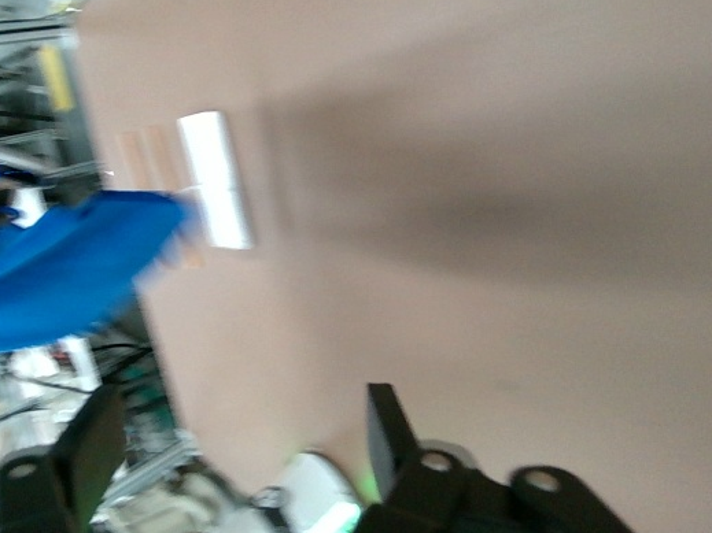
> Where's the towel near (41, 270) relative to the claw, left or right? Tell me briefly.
Measured against the claw, the towel near (41, 270) lies left.
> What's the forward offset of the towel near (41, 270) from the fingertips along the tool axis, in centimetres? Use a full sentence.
Only counting the approach direction, the towel near (41, 270) is forward of the fingertip plane by 18.0 cm.
